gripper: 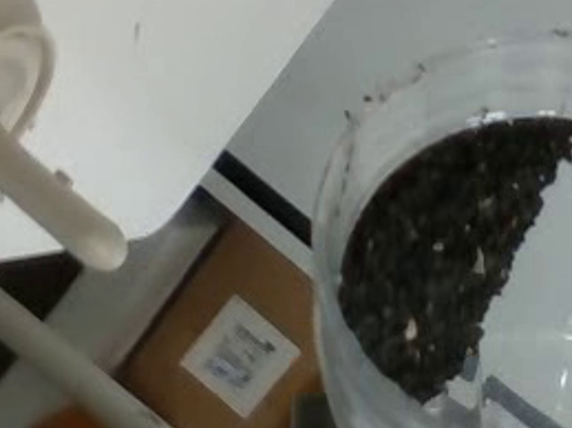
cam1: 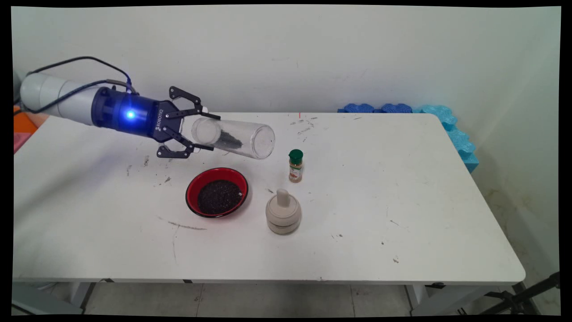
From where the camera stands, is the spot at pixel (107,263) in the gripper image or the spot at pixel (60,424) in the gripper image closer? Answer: Going with the spot at pixel (107,263) in the gripper image.
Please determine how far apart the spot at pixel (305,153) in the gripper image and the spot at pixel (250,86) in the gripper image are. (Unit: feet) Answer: Somewhere around 1.2 feet.
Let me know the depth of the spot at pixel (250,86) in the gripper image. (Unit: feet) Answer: Approximately 2.8 feet.
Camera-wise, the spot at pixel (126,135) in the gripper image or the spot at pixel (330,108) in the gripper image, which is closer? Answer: The spot at pixel (126,135) in the gripper image, by the look of it.
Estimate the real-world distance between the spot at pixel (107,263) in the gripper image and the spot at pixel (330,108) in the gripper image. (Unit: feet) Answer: It's about 2.8 feet.
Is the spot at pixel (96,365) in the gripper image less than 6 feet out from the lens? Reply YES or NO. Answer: YES
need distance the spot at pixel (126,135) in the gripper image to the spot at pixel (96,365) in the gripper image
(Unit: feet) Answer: Close to 2.3 feet.
